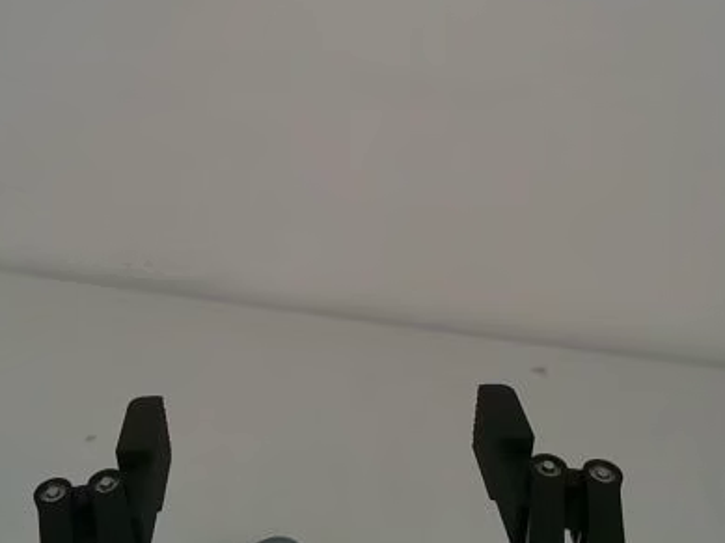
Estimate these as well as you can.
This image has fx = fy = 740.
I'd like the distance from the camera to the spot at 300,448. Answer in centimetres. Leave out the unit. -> 36.9
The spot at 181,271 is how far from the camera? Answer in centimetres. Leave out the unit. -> 55.5
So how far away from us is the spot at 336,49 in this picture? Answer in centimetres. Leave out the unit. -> 46.3
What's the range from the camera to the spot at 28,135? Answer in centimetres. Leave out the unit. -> 51.5
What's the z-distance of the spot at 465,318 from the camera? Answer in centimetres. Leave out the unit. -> 54.5
